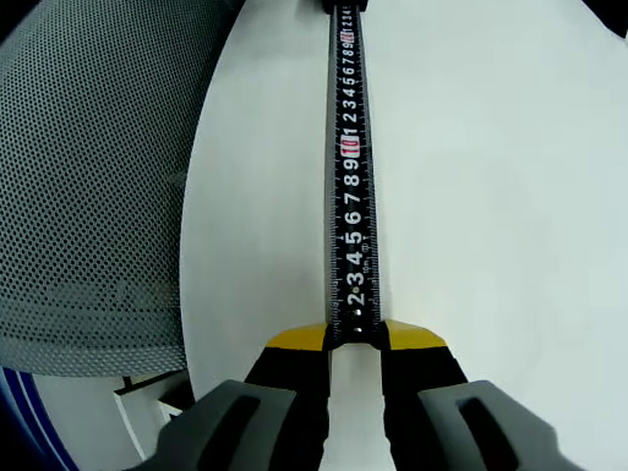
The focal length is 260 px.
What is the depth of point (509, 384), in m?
0.11
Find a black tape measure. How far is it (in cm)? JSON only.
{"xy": [354, 277], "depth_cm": 11.9}
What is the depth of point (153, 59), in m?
0.15
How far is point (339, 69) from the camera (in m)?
0.16
